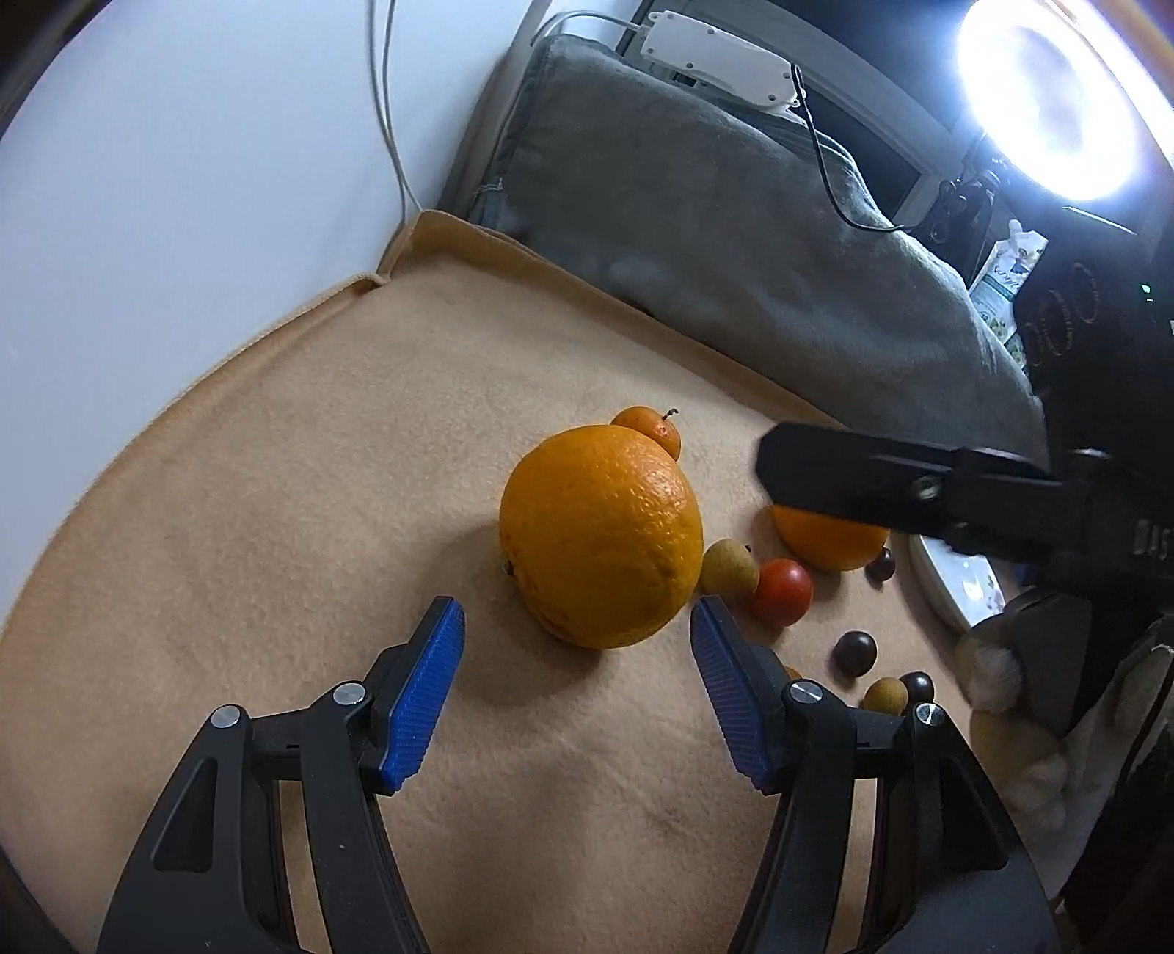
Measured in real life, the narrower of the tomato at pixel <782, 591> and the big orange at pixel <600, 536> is the tomato.
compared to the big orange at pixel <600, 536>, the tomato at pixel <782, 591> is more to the right in this shot.
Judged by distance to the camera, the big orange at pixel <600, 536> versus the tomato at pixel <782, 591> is closer.
